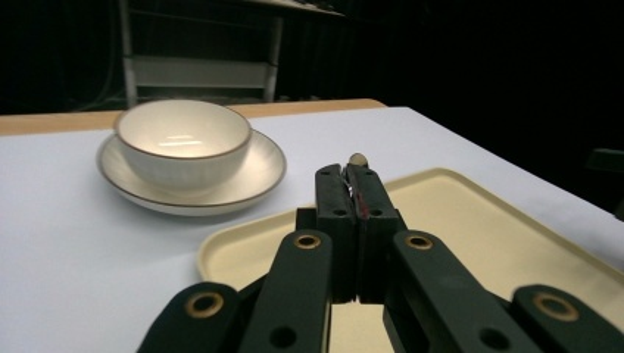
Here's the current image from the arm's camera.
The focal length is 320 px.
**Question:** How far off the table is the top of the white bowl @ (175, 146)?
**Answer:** 7.1 cm

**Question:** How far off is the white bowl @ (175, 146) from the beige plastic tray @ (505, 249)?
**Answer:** 36.9 cm

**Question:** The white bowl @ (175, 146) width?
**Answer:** 9.9 cm

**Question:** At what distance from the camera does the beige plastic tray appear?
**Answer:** 35.0 cm

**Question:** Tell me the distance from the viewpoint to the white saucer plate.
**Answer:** 35.8 cm

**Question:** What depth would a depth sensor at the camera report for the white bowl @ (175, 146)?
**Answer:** 31.8 cm

